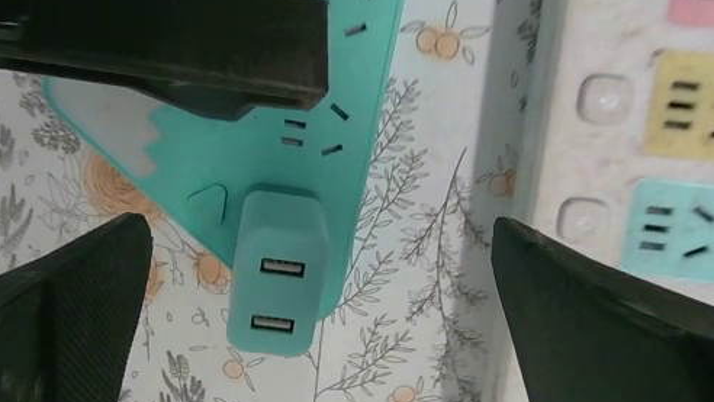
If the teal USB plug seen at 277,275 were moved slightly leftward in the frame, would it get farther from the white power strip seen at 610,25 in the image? Yes.
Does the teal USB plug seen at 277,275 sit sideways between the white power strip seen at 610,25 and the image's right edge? No.
